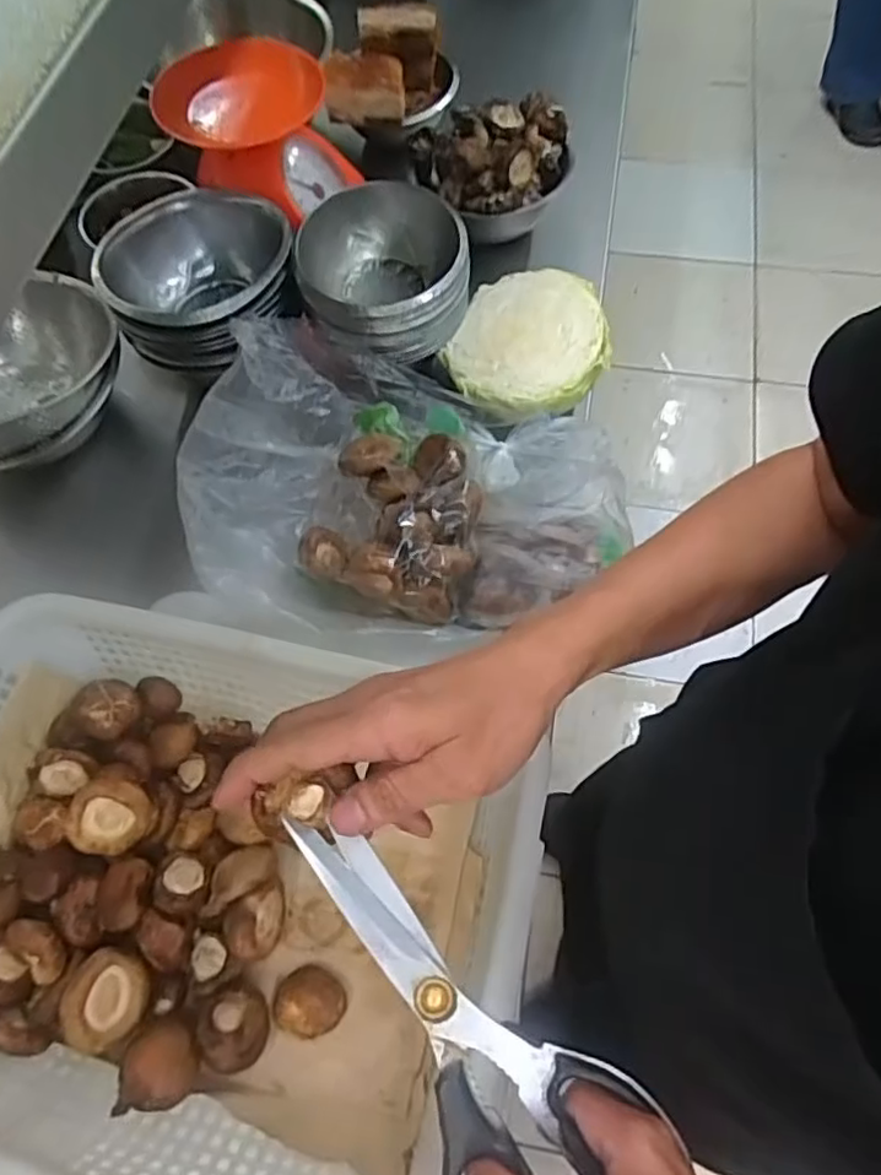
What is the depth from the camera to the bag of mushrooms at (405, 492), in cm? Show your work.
Edges: (195, 414), (613, 564)
Actual size parallel to the image plane ≈ 36.1 cm
Apparent size = √((613 - 195)² + (564 - 414)²) = 444 px
Focal length ≈ 720 px
Depth = focal length × actual size / apparent size = 720 × 36.1 / 444 = 58.5 cm
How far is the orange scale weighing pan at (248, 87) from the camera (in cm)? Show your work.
Edges: (151, 111), (324, 79)
Actual size parallel to the image plane ≈ 17.4 cm
Apparent size = √((324 - 151)² + (111 - 79)²) = 176 px
Depth = focal length × actual size / apparent size = 720 × 17.4 / 176 = 71.2 cm
